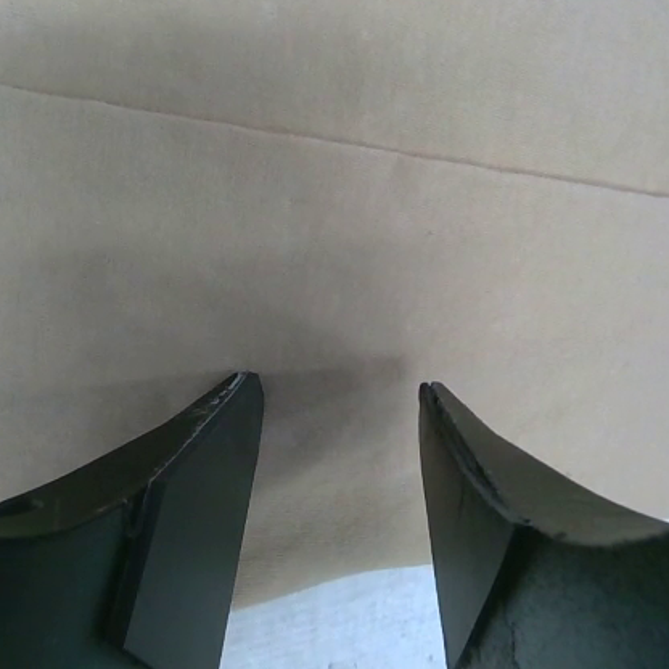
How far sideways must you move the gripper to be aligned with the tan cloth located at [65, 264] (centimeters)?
left by 5.4
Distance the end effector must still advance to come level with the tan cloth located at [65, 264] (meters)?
0.008
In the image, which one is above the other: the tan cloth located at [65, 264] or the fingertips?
the tan cloth located at [65, 264]
